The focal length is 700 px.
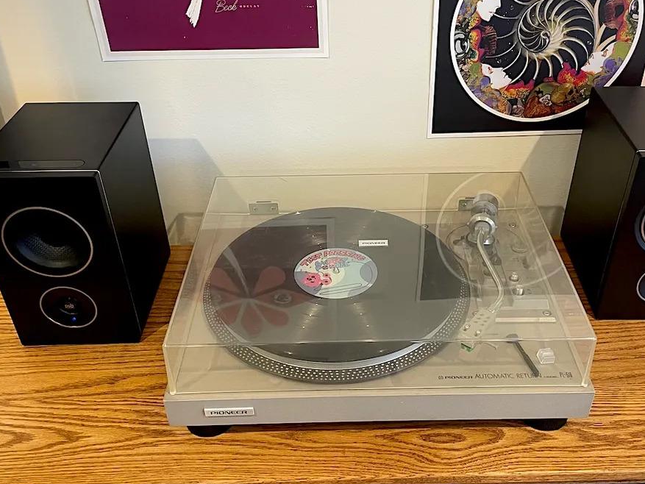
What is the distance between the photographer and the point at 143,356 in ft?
3.33

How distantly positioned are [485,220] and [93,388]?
61 centimetres

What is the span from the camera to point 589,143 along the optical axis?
106 cm

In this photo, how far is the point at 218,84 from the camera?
1.11m

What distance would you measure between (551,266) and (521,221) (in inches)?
4.2

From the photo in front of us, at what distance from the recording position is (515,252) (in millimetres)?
1011

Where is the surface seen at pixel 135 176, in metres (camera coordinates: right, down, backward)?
(-0.27, -0.09, -1.04)

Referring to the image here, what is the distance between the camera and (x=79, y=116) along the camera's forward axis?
40.2 inches

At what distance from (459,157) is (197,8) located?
1.58 ft

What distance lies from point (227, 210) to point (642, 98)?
65cm

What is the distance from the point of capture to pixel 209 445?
0.90m

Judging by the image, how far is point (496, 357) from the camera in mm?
872

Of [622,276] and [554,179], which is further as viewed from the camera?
[554,179]

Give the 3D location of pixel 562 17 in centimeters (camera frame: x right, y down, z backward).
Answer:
(36, -34, -104)

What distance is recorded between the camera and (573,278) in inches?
43.8

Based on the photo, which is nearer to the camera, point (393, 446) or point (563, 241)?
point (393, 446)

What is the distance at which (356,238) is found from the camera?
1040mm

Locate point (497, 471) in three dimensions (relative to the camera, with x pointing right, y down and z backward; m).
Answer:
(0.21, 0.28, -0.84)

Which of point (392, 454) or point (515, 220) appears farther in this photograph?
point (515, 220)

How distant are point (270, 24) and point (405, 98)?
9.5 inches

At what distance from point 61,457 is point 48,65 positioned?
22.9 inches
